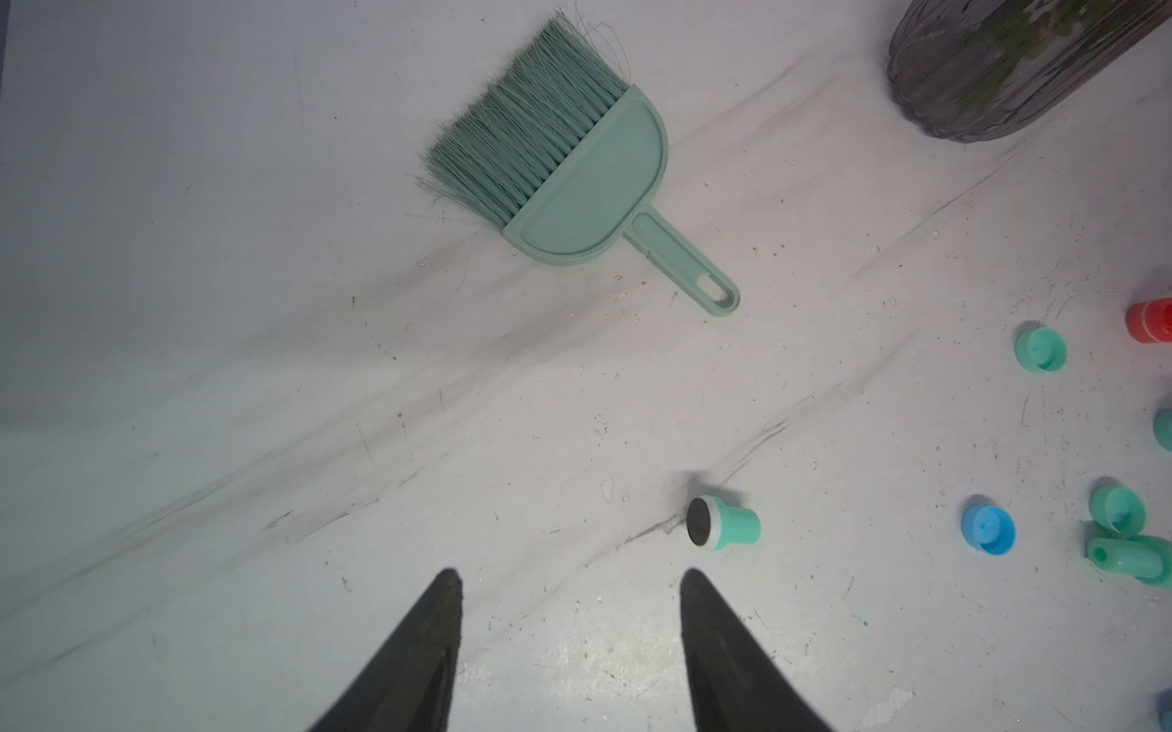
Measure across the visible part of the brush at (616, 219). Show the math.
Physical size ≈ 18.7 cm
Edges: (485, 92), (716, 315)
Apparent size = √((716 − 485)² + (315 − 92)²) = 321 px
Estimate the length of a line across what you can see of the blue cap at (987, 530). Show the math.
Physical size ≈ 2.6 cm
Edges: (981, 550), (996, 506)
Apparent size = √((996 − 981)² + (550 − 506)²) = 46 px
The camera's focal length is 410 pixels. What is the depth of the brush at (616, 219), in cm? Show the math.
Depth = focal length × physical size ÷ apparent size = 410 × 18.7 ÷ 321 = 23.9 cm
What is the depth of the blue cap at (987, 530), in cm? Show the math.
Depth = focal length × physical size ÷ apparent size = 410 × 2.6 ÷ 46 = 23.2 cm
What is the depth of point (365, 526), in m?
0.226
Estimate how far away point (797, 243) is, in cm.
26.0
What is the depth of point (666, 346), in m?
0.248
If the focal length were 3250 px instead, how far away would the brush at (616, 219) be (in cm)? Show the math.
Depth = focal length × physical size ÷ apparent size = 3250 × 18.7 ÷ 321 = 189.3 cm
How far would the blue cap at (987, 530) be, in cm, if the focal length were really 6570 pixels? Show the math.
Depth = focal length × physical size ÷ apparent size = 6570 × 2.6 ÷ 46 = 371.3 cm
